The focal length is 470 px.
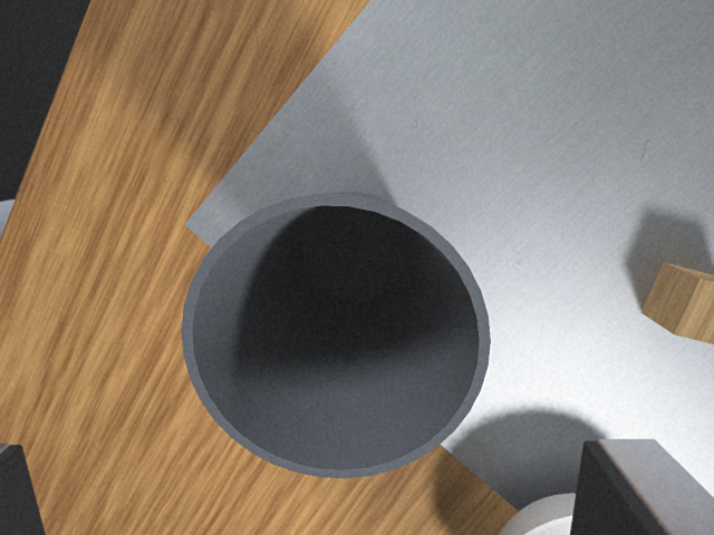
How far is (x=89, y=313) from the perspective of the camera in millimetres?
252

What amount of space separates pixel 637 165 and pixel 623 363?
10.2cm

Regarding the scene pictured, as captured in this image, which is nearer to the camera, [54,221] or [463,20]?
[463,20]

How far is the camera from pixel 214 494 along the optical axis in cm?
28.0

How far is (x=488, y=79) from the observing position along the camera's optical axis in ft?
0.694

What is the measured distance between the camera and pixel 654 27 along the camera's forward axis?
0.203m

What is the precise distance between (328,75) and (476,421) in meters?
0.196

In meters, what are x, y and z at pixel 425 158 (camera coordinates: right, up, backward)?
(0.033, 0.052, -0.222)

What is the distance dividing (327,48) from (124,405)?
0.220 metres

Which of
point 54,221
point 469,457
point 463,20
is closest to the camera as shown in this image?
point 463,20

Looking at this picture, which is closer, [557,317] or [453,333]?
[453,333]

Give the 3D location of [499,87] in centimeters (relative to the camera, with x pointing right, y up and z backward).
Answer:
(6.4, 8.2, -21.2)

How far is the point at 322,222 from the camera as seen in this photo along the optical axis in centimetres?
22.8

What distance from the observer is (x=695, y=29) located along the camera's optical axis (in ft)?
0.665

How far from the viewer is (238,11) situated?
0.685 feet

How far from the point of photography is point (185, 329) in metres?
0.127
